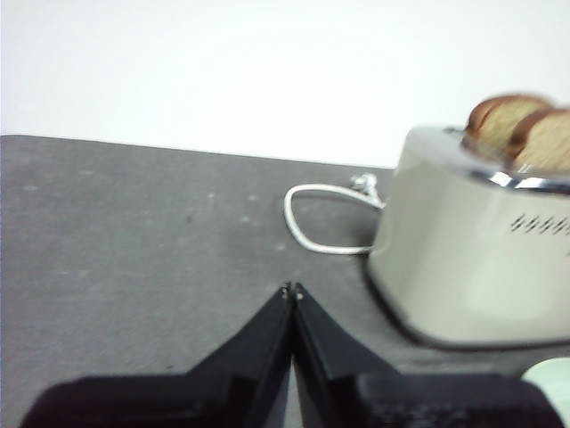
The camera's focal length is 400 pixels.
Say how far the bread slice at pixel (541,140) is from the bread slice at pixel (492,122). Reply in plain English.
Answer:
The bread slice at pixel (541,140) and the bread slice at pixel (492,122) sit about 5.6cm from each other.
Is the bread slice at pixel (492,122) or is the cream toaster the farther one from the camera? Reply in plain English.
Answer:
Of the bread slice at pixel (492,122) and the cream toaster, the one with the larger depth is the bread slice.
